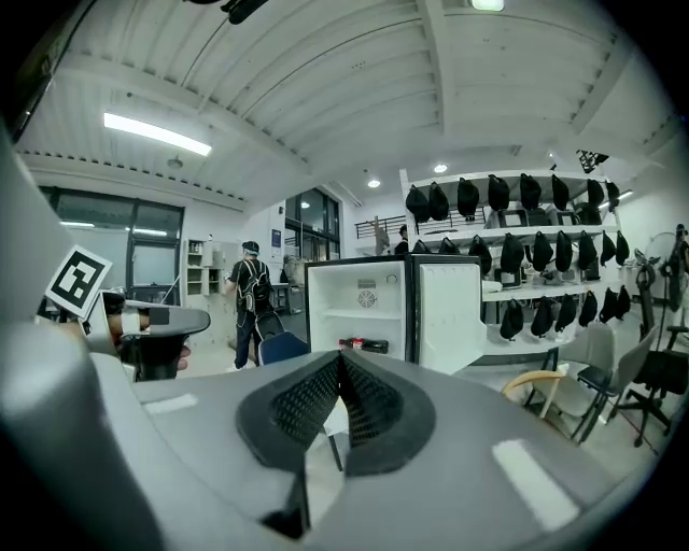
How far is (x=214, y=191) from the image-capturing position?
9.080 feet

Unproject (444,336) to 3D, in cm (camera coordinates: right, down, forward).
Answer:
(38.1, 24.0, 53.5)

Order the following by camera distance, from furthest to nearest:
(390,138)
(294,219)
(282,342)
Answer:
(294,219), (390,138), (282,342)

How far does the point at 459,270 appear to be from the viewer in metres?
0.591

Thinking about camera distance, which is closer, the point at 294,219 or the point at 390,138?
the point at 390,138

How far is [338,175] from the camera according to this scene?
2.471 meters

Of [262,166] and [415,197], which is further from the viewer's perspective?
[262,166]

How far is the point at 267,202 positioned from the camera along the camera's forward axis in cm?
327.7

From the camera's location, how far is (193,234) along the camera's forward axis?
8.363 feet

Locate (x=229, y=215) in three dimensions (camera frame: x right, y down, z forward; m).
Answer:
(-2.634, -1.328, 3.237)

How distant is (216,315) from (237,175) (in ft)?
8.821

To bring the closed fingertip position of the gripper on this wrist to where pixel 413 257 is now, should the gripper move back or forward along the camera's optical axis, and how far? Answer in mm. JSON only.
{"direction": "forward", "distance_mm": 413}

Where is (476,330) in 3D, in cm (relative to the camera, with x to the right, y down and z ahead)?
(60.8, 26.6, 59.9)

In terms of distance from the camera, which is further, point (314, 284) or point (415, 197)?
point (415, 197)

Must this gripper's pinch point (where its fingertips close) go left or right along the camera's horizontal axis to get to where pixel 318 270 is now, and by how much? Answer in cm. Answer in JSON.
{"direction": "left", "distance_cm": 10.7}

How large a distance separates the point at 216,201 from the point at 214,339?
288.9 cm

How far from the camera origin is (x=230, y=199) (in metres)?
3.154

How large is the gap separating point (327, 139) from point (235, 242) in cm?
261.1

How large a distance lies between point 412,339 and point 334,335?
482 millimetres

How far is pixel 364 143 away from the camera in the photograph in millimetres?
1980

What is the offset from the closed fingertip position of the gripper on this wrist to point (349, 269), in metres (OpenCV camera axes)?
(0.034, -0.067, 0.607)

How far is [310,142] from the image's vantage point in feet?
6.423

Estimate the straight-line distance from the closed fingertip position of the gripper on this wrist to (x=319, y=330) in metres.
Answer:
0.698

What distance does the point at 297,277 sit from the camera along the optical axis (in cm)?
484.1

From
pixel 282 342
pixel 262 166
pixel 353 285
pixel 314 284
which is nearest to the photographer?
pixel 314 284

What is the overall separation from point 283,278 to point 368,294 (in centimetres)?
412.0

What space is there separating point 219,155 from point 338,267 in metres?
2.860
